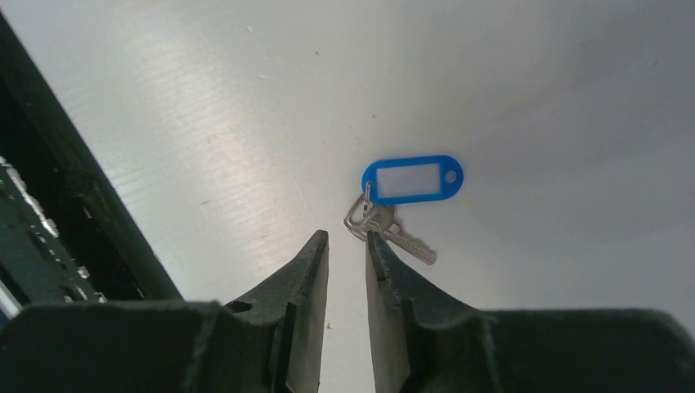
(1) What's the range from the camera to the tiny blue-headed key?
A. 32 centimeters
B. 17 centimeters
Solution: B.
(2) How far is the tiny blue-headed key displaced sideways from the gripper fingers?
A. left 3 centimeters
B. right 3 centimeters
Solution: B.
